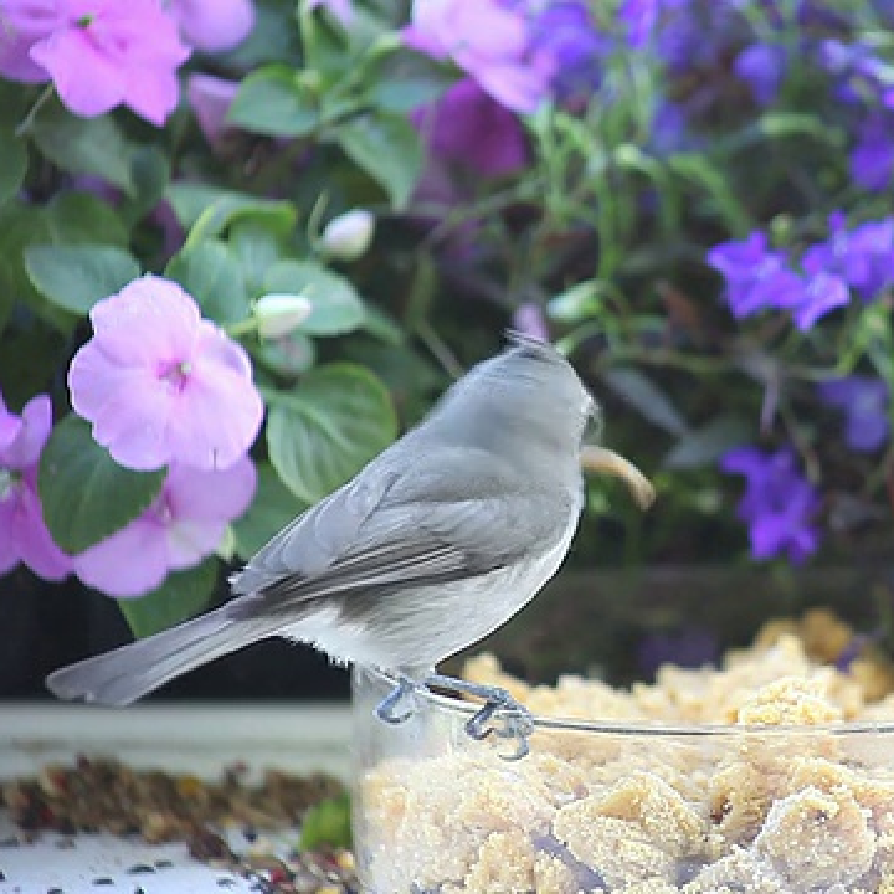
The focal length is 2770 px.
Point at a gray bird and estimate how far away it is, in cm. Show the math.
Location: (410, 547)
Endpoints: (58, 696), (594, 413)
Apparent size = √((594 − 58)² + (696 − 413)²) = 606 px
Actual size ≈ 13.3 cm
Depth = focal length × actual size / apparent size = 2770 × 13.3 / 606 = 60.8 cm
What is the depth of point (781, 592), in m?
0.799
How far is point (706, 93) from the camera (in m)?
0.799
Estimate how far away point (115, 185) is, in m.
0.691
